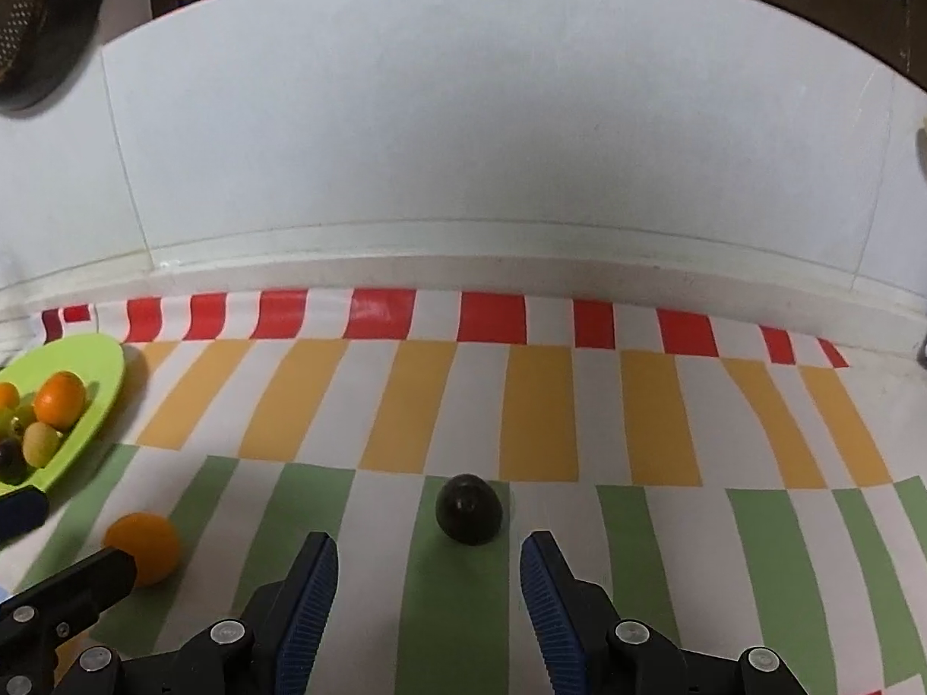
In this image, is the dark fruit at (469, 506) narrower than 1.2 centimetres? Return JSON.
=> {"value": false}
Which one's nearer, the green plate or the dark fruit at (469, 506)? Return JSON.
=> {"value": "dark fruit"}
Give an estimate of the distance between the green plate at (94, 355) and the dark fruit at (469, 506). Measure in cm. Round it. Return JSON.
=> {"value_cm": 30}
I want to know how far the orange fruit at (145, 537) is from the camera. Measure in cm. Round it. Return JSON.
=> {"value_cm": 16}
